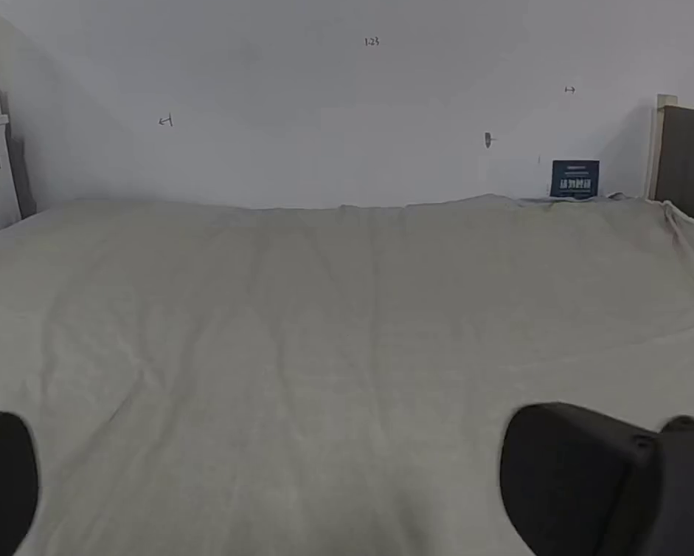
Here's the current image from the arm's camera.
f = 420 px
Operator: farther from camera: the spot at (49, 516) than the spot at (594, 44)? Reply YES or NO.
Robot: NO
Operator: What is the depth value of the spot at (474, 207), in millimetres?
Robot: About 1119 mm
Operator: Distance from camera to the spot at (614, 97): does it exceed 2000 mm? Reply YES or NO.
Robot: NO
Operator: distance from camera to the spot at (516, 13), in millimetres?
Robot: About 1000 mm
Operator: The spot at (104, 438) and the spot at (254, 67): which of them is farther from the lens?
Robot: The spot at (254, 67)
